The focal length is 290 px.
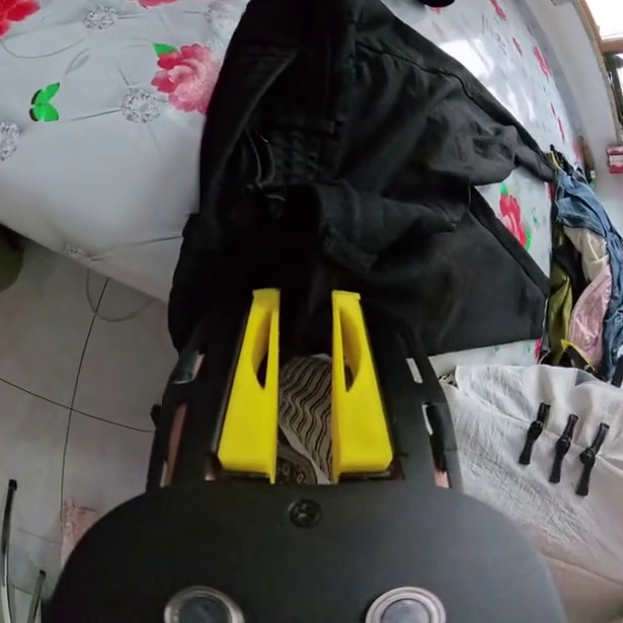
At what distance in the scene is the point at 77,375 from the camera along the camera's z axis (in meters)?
0.934

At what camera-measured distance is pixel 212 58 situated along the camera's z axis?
218mm

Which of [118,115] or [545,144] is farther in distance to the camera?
[545,144]

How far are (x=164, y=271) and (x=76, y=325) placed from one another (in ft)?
3.369

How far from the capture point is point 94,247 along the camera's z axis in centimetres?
21.2

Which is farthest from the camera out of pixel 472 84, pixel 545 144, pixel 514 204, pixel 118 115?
pixel 545 144

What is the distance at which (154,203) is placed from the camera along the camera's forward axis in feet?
0.724

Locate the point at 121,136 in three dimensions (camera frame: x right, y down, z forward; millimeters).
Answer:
(-171, -153, 190)

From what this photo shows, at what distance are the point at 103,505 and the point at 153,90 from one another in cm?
170.5

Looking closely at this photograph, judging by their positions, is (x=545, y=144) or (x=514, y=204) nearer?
(x=514, y=204)

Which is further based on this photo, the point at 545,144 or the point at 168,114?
the point at 545,144

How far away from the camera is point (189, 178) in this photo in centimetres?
23.2

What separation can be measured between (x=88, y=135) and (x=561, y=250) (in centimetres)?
140.9

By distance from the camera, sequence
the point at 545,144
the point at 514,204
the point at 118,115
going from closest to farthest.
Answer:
the point at 118,115 < the point at 514,204 < the point at 545,144

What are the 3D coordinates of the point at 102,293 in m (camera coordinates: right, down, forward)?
(-0.806, -0.058, 0.929)

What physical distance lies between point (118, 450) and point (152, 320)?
660 millimetres

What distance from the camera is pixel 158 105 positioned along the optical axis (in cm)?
20.1

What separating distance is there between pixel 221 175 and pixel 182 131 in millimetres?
65

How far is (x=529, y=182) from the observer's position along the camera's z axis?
2.294ft

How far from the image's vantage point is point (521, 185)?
65.8cm

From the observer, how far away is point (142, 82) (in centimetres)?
18.8

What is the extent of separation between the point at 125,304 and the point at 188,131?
984 millimetres

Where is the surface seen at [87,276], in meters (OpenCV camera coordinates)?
(-0.852, -0.121, 0.883)
